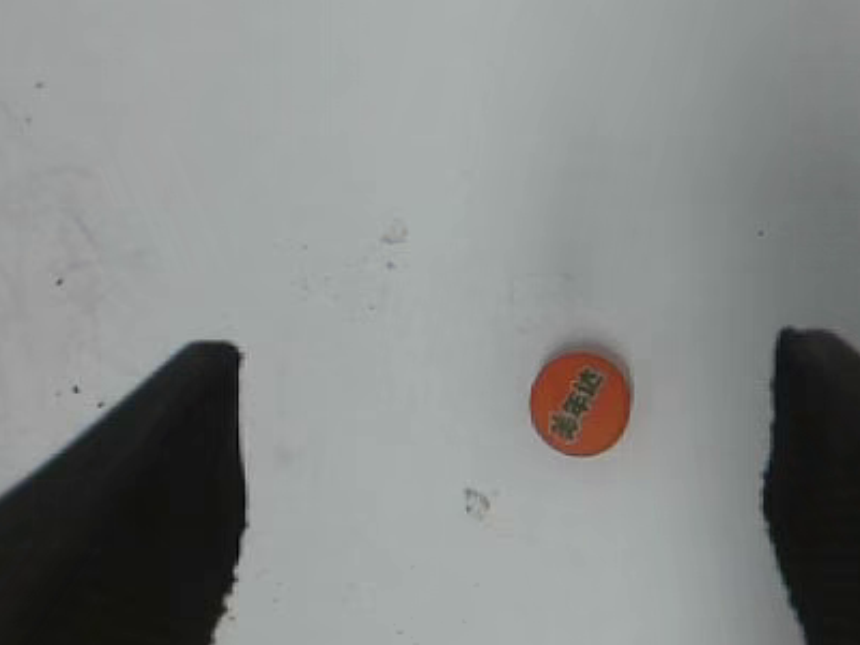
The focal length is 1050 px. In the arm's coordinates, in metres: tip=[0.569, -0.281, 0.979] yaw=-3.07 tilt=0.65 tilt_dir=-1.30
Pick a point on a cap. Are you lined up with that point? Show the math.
Cap: pixel (577, 398)
Going straight down, the gripper lands at: (589, 419)
Error right in the image ≈ -0.004 m
Error up in the image ≈ 0.005 m
Image right, in the arm's axes = (cos(yaw), sin(yaw)) = (cos(-3.07), sin(-3.07)) = (-0.997, -0.072)
Image up, in the arm's axes = (-sin(yaw), cos(yaw)) = (0.072, -0.997)
Move = error right × image right + error up × image up = -0.004 × (-0.997, -0.072) + 0.005 × (0.072, -0.997) = (0.004, -0.005) m
Target = tip + move = (0.569, -0.281) + (0.004, -0.005) = (0.573, -0.286) m
Length of the move = √(0.004² + (-0.005)²) = 0.006 m
Lined up (within 0.02 m)? 0.006 < 0.02, so yes
